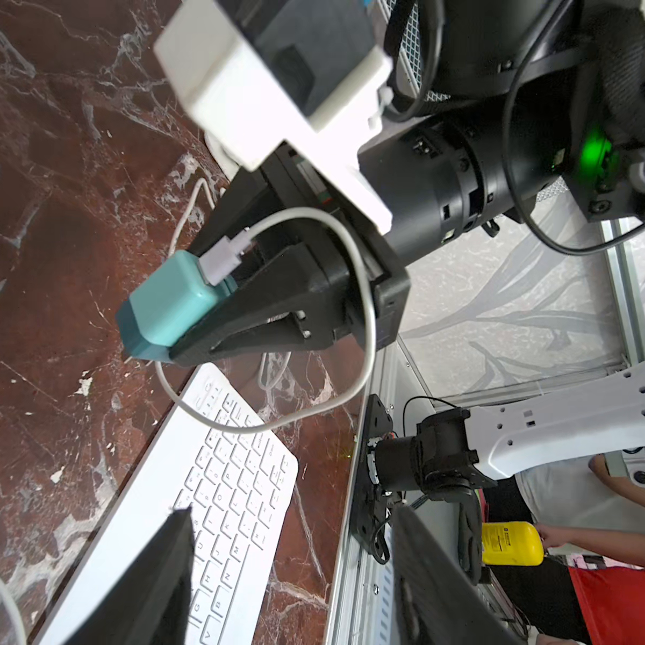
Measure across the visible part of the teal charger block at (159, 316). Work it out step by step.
Real size ≈ 4.7 cm
Edges: (128, 352), (200, 272)
Apparent size = √((200 - 128)² + (352 - 272)²) = 108 px
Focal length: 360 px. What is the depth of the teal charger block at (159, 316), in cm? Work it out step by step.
Depth = focal length · real size / apparent size = 360 · 4.7 / 108 = 15.7 cm
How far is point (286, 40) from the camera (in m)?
0.081
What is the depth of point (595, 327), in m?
0.642
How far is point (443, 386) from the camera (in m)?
0.813
